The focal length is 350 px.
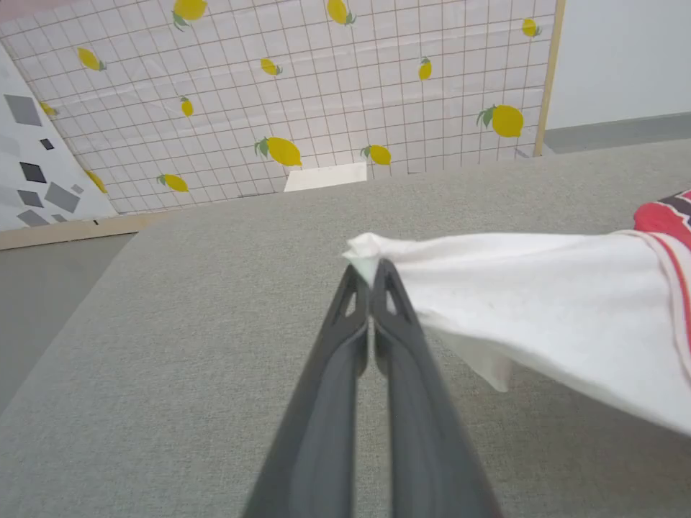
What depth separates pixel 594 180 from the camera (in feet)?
1.191

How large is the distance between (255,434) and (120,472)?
3.72 inches

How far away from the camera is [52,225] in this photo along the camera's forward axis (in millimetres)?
1151

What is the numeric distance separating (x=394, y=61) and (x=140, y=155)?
2.351ft

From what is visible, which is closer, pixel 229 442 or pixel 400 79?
pixel 229 442

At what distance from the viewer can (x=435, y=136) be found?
89.4 centimetres

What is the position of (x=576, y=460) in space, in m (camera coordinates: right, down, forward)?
(0.128, 0.112, 0.189)

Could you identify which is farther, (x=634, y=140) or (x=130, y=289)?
(x=634, y=140)

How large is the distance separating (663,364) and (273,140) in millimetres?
927

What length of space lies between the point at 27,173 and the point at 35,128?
0.174m

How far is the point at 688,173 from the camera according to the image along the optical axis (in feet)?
1.138

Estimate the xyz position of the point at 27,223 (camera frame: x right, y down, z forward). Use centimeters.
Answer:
(-105.5, -11.8, 115.7)

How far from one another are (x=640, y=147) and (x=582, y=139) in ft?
2.673

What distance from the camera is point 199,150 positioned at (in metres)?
0.944

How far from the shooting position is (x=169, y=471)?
0.229m

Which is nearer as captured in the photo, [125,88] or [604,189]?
[604,189]

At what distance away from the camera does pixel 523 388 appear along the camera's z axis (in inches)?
8.62

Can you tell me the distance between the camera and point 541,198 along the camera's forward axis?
35.2 centimetres

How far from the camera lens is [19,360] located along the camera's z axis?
0.855 meters

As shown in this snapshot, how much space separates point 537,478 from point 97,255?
128.0 centimetres

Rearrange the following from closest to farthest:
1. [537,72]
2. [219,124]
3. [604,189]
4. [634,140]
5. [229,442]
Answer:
[229,442] → [604,189] → [537,72] → [219,124] → [634,140]

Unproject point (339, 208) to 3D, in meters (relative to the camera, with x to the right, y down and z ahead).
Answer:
(-0.007, -0.060, 0.408)

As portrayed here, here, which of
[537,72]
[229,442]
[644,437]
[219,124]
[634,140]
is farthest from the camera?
[634,140]
